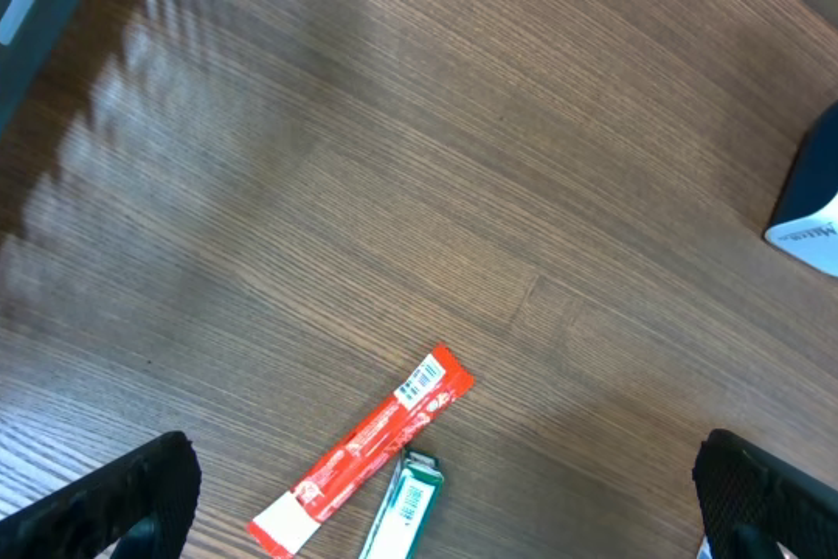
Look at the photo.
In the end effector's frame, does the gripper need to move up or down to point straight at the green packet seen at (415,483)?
down
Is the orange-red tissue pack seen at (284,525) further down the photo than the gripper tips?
Yes.
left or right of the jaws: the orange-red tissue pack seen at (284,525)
left
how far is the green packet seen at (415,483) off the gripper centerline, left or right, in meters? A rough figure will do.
left by 0.02
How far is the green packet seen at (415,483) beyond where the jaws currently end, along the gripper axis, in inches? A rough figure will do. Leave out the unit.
5
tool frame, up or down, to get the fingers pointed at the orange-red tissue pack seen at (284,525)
down
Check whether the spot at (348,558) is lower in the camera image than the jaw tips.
Yes.
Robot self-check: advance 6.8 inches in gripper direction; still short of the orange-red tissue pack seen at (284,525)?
No.
